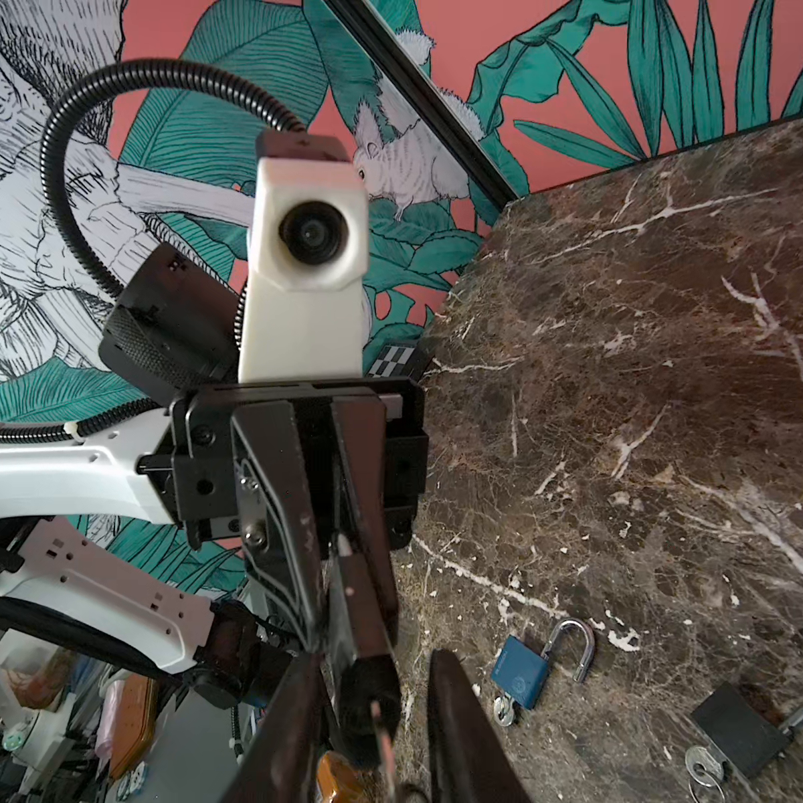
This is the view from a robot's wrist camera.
**Horizontal alignment with the blue padlock at (520, 671) requires moving which way, left or right?
1: right
2: left**
1

**Across and up/down, how far is the black padlock at (739, 737) from where the TCP is pointing?
1: right by 193 millimeters / down by 154 millimeters
2: left by 193 millimeters / down by 154 millimeters
3: left by 193 millimeters / up by 154 millimeters
4: right by 193 millimeters / up by 154 millimeters**
1

**What's the spacing between the jaw tips and the small key at (385, 745)?**
15 millimeters

